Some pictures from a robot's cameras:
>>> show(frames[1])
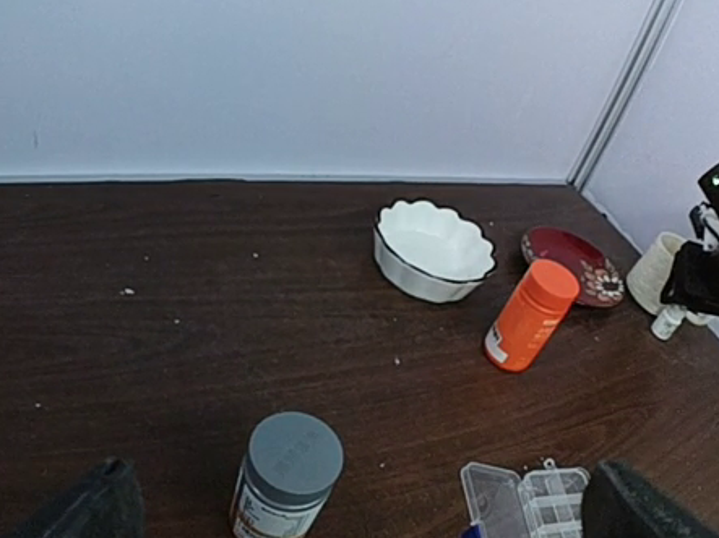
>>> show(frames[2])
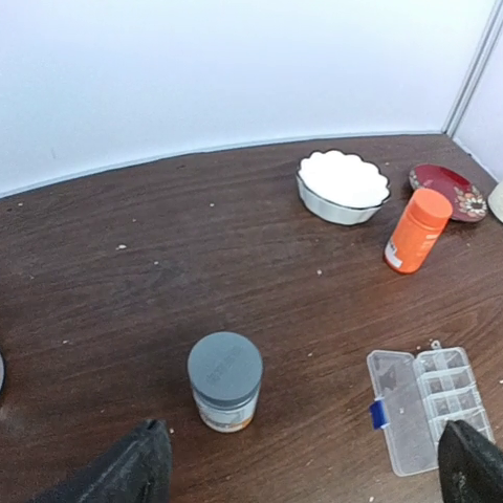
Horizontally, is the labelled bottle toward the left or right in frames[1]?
right
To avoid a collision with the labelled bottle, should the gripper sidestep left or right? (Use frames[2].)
left
